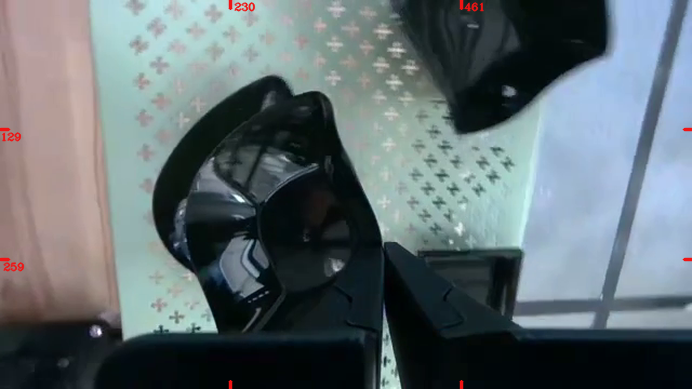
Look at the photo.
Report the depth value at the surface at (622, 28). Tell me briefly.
Maybe 133.8cm.
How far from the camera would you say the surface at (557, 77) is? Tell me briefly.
The surface at (557, 77) sits about 16.3cm away.
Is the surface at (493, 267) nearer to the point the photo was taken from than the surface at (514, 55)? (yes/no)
No.
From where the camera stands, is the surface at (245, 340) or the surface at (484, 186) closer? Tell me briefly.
It looks like the surface at (245, 340) is nearer.
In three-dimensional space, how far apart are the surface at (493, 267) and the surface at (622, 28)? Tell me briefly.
Looks like 163.8cm.
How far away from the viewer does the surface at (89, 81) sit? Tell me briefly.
It's roughly 28.1cm from the lens.
